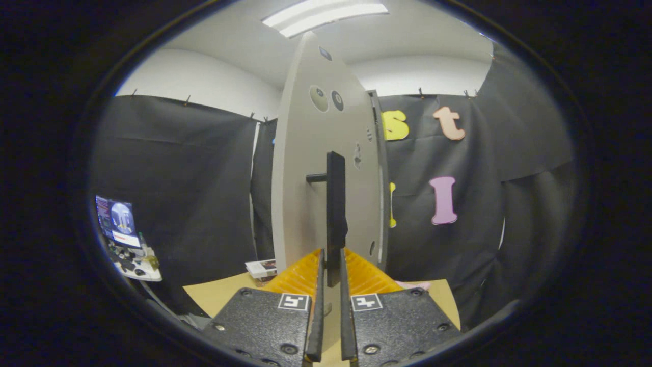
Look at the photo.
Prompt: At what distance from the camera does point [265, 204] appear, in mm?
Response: Seen from the camera, point [265, 204] lies at a depth of 1213 mm.

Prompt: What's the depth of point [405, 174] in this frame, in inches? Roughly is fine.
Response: Looking through the camera, point [405, 174] is about 35 in away.

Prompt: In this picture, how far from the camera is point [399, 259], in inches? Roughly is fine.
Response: Relative to the camera, point [399, 259] sits at a depth of 33 in.

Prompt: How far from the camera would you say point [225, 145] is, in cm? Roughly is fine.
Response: From where the picture was taken, point [225, 145] is about 110 cm away.

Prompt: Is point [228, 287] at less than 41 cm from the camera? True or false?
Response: False

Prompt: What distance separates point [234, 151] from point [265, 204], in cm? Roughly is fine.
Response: The straight-line distance between point [234, 151] and point [265, 204] is 58 cm.

